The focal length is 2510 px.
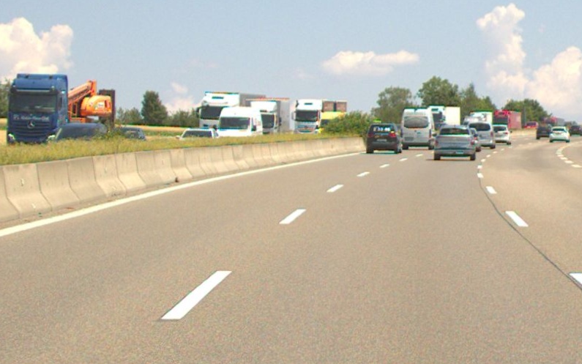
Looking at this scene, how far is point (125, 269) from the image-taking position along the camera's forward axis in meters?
26.3

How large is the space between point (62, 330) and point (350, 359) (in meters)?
2.85

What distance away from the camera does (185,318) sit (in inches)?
769

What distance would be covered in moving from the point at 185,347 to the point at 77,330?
162cm

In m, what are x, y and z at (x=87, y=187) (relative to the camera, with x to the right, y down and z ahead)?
(-3.65, 0.09, 45.20)

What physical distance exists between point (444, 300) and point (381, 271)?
4472mm

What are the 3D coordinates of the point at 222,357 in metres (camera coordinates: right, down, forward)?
(-0.45, 1.15, 16.67)

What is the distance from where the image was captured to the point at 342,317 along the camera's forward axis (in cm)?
2000

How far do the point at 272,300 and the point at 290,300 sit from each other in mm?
152

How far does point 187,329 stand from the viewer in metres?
18.8

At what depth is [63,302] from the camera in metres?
21.3

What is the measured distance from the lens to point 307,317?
19908 mm

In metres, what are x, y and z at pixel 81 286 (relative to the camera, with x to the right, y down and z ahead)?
(-1.96, 0.97, 23.65)

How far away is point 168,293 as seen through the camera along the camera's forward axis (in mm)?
22596

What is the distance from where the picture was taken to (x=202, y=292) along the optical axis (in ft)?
74.3

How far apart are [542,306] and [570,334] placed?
105 inches

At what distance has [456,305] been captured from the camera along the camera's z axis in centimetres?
2150
